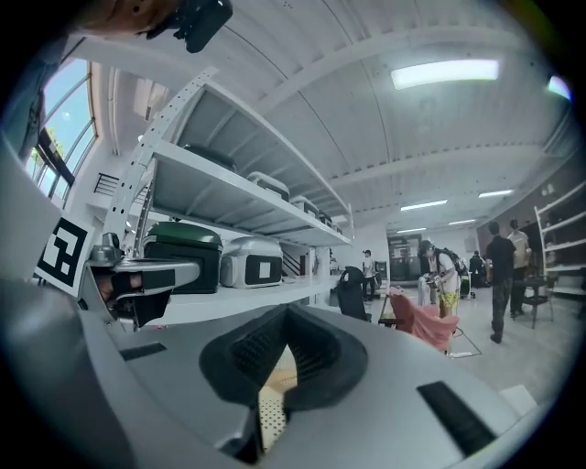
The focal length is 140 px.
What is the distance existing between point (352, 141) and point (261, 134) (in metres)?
1.67

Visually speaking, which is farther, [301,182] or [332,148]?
[332,148]

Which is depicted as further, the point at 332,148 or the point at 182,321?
the point at 332,148

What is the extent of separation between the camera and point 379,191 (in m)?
2.89

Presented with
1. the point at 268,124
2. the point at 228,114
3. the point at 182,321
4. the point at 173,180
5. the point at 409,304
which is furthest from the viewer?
the point at 409,304

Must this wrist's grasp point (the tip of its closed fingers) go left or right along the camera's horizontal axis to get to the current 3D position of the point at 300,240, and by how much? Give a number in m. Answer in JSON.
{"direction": "right", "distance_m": 0.100}

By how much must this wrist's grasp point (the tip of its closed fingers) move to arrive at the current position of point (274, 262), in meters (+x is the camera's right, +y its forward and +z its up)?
(-0.089, 0.625, -0.087)

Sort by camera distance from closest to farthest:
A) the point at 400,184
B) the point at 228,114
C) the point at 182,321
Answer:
the point at 182,321 < the point at 228,114 < the point at 400,184

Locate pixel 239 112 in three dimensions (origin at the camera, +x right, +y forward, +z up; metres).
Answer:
(-0.252, 0.507, 0.597)

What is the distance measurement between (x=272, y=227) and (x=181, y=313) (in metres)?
0.86

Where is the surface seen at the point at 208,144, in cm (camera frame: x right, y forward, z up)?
(-51.9, 68.6, 57.2)

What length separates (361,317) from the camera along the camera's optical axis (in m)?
1.00

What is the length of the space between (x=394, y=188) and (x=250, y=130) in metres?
3.33

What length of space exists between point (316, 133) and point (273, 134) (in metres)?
1.36

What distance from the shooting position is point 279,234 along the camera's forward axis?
1.19m

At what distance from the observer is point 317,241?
4.915 ft

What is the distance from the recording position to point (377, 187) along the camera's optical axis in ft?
8.95

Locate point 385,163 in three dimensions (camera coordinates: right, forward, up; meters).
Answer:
(1.634, 1.996, 1.284)

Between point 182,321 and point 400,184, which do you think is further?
point 400,184

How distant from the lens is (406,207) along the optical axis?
8.831 ft

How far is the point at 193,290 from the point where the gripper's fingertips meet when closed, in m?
0.45

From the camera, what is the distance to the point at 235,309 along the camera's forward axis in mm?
380

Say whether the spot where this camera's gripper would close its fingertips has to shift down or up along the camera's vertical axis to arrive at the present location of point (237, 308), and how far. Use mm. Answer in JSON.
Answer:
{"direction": "down", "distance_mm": 170}

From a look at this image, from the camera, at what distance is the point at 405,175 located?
7.147 feet

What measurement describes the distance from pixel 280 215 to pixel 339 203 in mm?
930

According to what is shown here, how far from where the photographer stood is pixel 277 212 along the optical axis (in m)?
0.76

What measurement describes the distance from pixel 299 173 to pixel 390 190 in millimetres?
2917
